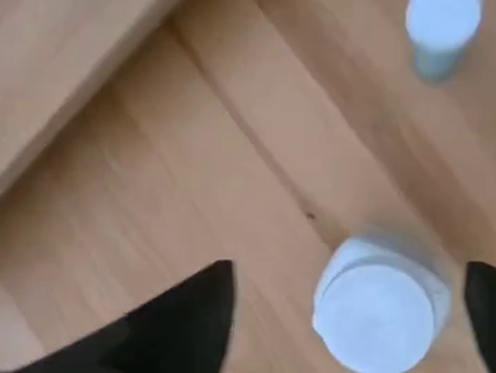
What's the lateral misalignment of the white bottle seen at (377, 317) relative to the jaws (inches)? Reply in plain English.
0.5 inches right.
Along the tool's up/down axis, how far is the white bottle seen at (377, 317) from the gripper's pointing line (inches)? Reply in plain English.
You need 1.2 inches down.
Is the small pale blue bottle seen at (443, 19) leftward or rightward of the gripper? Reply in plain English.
Right.
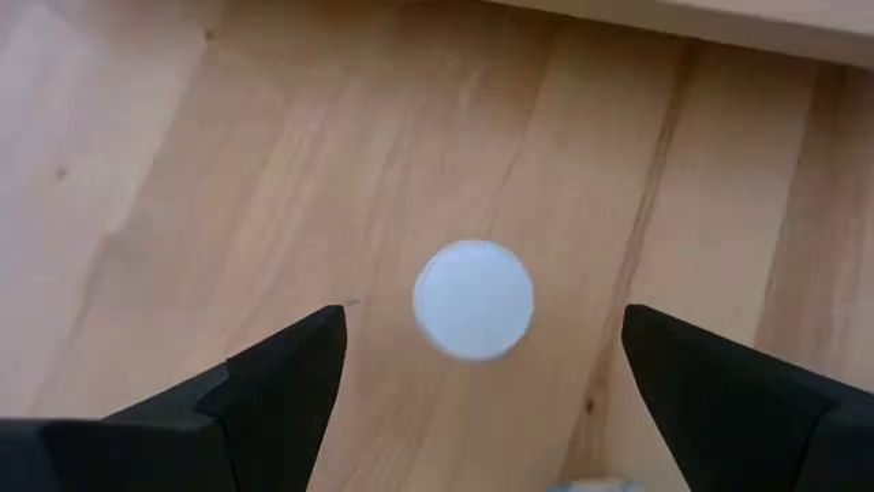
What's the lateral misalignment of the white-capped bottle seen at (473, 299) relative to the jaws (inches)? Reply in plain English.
0.1 inches left.
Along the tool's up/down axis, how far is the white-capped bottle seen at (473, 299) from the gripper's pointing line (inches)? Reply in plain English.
You need 0.4 inches up.
